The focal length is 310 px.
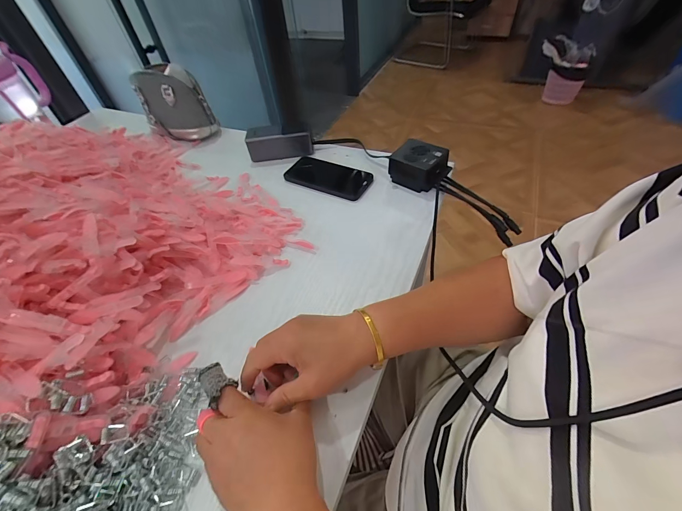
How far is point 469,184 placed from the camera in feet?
6.177

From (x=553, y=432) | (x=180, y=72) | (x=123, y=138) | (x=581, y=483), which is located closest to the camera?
(x=581, y=483)

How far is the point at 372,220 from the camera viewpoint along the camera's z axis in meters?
0.509

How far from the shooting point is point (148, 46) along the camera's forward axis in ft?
5.279

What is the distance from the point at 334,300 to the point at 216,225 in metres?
0.216

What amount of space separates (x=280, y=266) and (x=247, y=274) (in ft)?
0.151

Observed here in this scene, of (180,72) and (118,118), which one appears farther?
(118,118)

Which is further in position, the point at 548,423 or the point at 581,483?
the point at 548,423

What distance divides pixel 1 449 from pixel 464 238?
1.566 metres

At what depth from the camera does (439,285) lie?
33.7 cm

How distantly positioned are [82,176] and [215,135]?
12.42 inches

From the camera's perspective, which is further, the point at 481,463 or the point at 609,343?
the point at 481,463

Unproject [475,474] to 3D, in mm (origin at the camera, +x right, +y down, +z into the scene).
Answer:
(101, 165, 236)

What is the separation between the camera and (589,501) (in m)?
0.163

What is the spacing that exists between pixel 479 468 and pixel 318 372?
0.474 feet

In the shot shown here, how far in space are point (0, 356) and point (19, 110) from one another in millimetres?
687

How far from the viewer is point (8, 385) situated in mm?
274

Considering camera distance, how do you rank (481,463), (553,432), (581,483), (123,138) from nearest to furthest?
1. (581,483)
2. (553,432)
3. (481,463)
4. (123,138)

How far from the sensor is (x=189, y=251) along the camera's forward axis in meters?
0.443

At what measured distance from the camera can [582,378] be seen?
0.202 meters

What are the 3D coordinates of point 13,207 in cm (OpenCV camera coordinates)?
(-37.3, -5.5, 35.8)

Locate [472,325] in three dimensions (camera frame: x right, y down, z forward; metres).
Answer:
(0.136, 0.072, 0.324)

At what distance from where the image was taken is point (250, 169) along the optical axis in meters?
0.632
